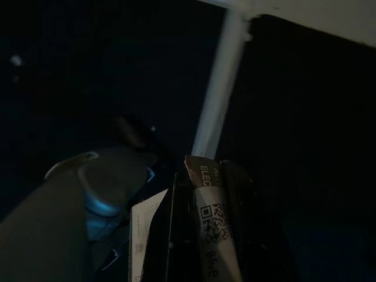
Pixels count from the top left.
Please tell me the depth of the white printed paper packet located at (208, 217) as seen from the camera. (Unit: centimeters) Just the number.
7.7
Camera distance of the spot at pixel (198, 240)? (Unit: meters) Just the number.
0.074
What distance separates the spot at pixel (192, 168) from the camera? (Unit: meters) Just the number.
0.095
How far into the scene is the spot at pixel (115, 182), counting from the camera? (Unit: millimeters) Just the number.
301
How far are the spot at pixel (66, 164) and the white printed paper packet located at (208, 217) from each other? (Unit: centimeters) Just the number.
26.8
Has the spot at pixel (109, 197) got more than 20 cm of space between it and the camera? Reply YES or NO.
YES.
